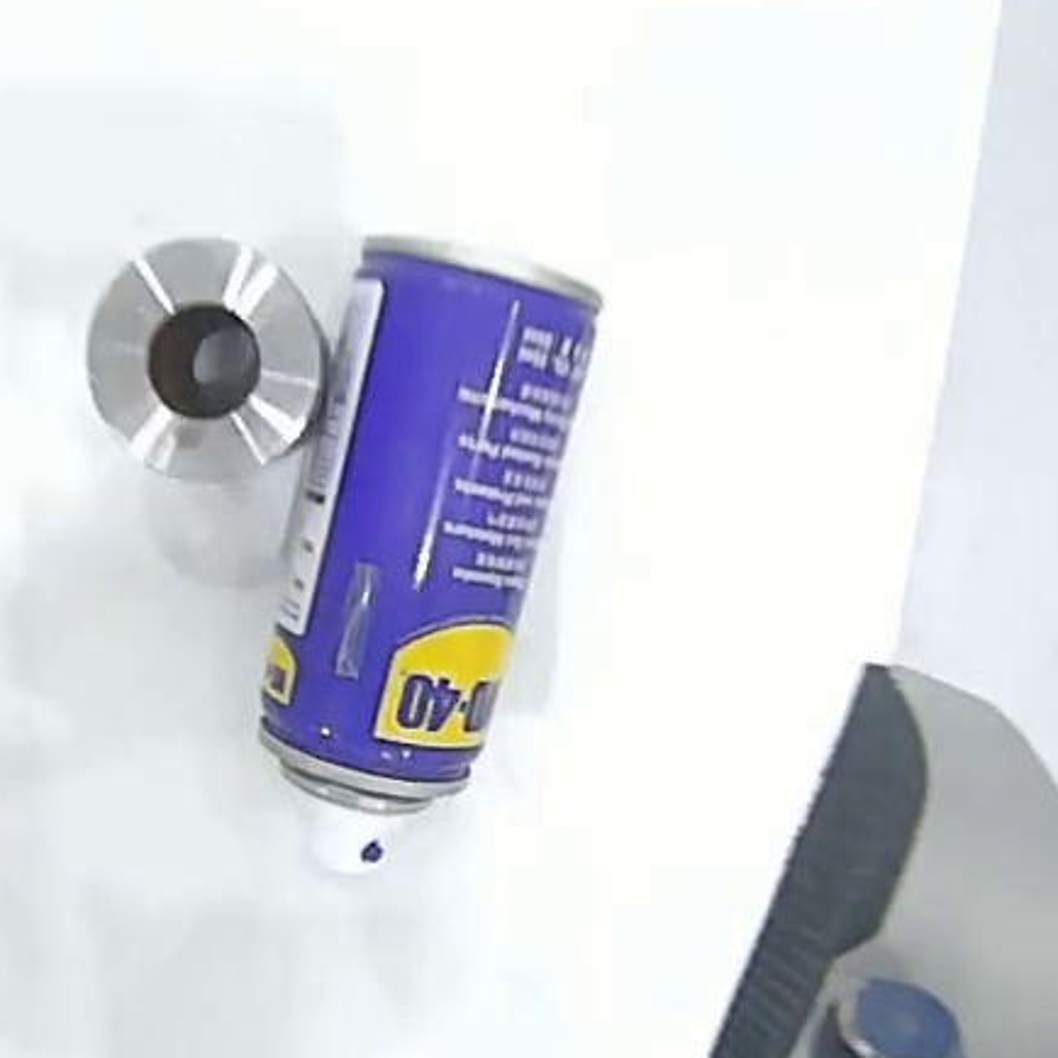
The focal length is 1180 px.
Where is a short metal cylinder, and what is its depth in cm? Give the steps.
Pixel: (205, 352)
Endpoints: (205, 240), (205, 481)
Size in pixels = 481 - 240 = 241 px
Physical size ~ 3.9 cm
Distance from the camera = focal length * physical size / size in pixels = 1180 * 3.9 / 241 = 19.1 cm
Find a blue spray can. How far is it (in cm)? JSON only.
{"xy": [454, 379], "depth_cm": 19.7}
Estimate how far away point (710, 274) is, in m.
0.232
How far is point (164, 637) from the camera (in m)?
0.253
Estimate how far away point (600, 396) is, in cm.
23.9
